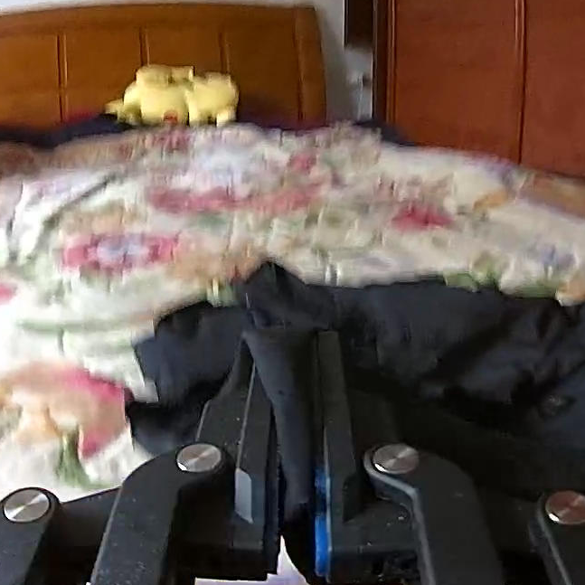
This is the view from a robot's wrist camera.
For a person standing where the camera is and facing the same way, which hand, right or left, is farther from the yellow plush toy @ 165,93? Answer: Right
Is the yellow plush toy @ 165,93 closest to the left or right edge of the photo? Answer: Left
